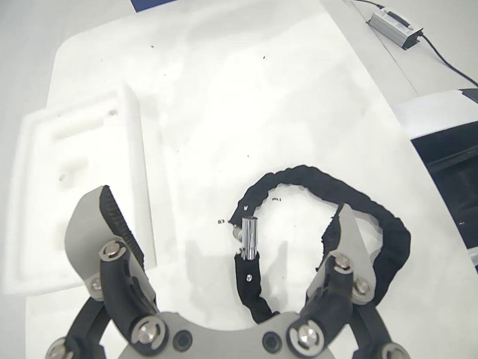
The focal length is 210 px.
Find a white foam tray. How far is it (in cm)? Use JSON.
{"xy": [71, 150], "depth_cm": 32.5}
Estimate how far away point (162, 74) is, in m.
0.39
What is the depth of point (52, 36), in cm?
149.9
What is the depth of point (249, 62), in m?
0.37
